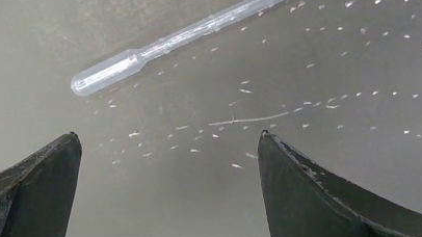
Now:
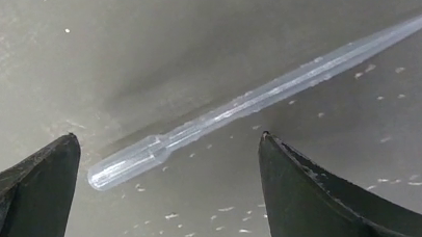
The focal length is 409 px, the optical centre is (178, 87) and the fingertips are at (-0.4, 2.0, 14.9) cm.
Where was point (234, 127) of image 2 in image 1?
[197, 47]
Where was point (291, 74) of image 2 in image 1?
[243, 3]
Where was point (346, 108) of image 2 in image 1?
[283, 37]
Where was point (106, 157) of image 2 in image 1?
[89, 67]
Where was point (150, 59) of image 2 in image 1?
out of view
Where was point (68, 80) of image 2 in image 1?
out of view
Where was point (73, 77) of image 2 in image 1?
out of view
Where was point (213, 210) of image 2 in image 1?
[171, 128]
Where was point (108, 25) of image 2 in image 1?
out of view
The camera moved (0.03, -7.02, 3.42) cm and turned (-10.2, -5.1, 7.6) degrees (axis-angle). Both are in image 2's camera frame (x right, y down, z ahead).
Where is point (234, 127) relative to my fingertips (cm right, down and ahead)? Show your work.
Match in image 1: (197, 47)
Lens distortion: small
Corrected for the turn = (197, 47) rotated by (10.2, 5.1, -7.6) degrees = (224, -34)
Parallax in y = -34 - 127 = -161 px
Pixels from centre = -34 - 87 = -121 px
Depth = (focal length * move down - pixels from centre * move ahead) / parallax = (409 * (-7.02) - (-121) * 3.42) / (-161) = (-2871.18 - (-413.82)) / (-161) = -2457.36 / (-161) = 15.3 cm
Right of the camera = (x - centre x) * depth / focal length = (234 - 178) * 15.3 / 409 = 2.1 cm
Down from the camera = (y - centre y) * depth / focal length = (127 - 87) * 15.3 / 409 = 1.5 cm
From the fingertips = (right, down, depth) - fingertips = (2.1, 1.5, 15.3) - (-0.4, 2.0, 14.9) = (2.5, -0.5, 0.4) cm
Would closing now pinch that exact spot? maybe
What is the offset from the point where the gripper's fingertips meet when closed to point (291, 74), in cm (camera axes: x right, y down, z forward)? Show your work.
Match in image 1: (243, 3)
Lens distortion: small
Corrected for the turn = (243, 3) rotated by (10.2, 5.1, -7.6) degrees = (268, -90)
Parallax in y = -90 - 74 = -164 px
Pixels from centre = -90 - 87 = -177 px
Depth = (focal length * move down - pixels from centre * move ahead) / parallax = (409 * (-7.02) - (-177) * 3.42) / (-164) = (-2871.18 - (-605.34)) / (-164) = -2265.84 / (-164) = 13.8 cm
Right of the camera = (x - centre x) * depth / focal length = (291 - 178) * 13.8 / 409 = 3.8 cm
Down from the camera = (y - centre y) * depth / focal length = (74 - 87) * 13.8 / 409 = -0.4 cm
From the fingertips = (right, down, depth) - fingertips = (3.8, -0.4, 13.8) - (-0.4, 2.0, 14.9) = (4.2, -2.4, -1.1) cm
Would closing now pinch that exact spot? no
